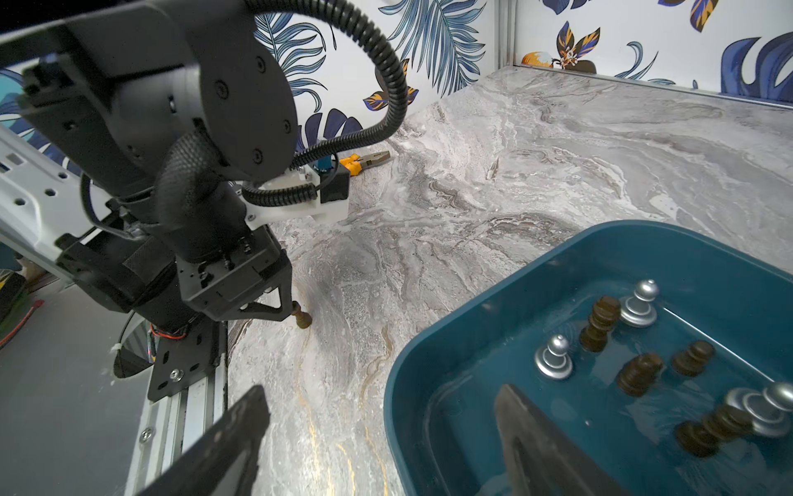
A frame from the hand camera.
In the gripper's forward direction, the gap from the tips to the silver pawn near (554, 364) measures 88 millimetres.
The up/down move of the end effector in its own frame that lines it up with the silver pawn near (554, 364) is 83 millimetres down.
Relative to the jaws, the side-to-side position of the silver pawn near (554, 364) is 128 millimetres right.
